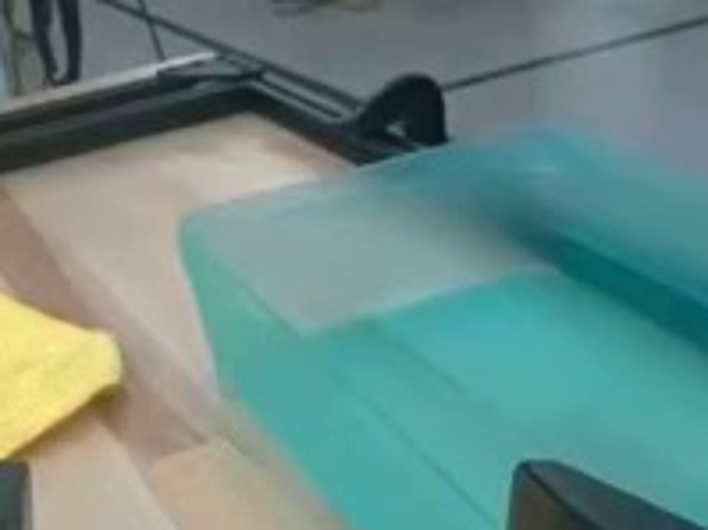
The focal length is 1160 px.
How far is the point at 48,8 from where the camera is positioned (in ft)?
5.042

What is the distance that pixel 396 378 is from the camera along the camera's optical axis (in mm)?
475

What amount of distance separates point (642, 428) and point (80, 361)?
230 millimetres

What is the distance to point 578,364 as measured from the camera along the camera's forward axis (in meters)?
0.478

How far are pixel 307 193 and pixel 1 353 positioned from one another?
0.516 feet

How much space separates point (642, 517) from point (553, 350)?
1.307 feet

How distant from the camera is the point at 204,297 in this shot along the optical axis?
46.3cm

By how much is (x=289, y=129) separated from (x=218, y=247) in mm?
315

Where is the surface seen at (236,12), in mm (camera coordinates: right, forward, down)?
(-504, 4824, -1052)

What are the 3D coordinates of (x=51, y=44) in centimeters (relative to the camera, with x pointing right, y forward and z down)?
(-45.5, 168.6, -33.1)

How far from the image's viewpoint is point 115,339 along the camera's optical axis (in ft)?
1.658

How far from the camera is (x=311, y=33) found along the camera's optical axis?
4417 mm

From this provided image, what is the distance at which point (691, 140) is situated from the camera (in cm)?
314.3

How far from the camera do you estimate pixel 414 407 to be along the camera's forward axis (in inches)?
17.91

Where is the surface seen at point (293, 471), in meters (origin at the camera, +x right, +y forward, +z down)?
(-0.023, 0.420, 0.075)

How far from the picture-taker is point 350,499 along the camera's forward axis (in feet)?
1.249
